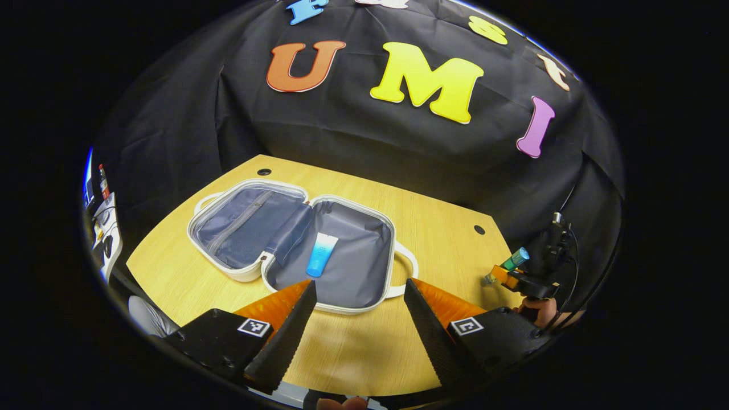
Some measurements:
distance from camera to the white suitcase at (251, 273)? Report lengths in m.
approx. 0.230 m
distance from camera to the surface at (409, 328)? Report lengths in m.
approx. 0.256 m
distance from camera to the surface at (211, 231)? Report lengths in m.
approx. 0.259 m
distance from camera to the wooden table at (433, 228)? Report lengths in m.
approx. 0.543 m
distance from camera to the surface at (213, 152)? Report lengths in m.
approx. 0.574 m
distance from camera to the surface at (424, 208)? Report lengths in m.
approx. 0.621 m
